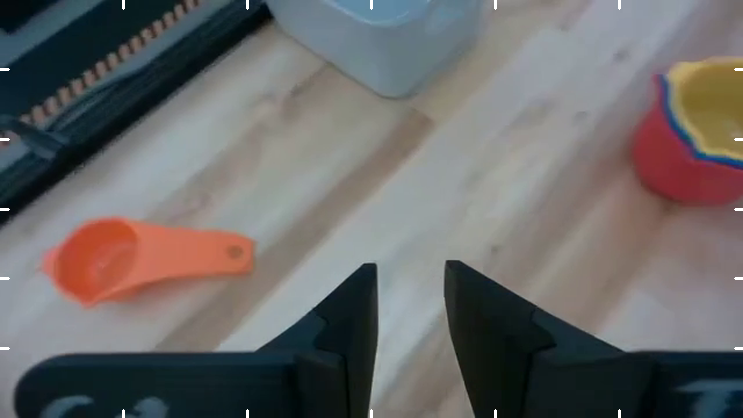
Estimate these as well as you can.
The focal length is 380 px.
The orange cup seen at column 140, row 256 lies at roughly 0.261 meters from the camera.
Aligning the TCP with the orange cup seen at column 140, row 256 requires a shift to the left.
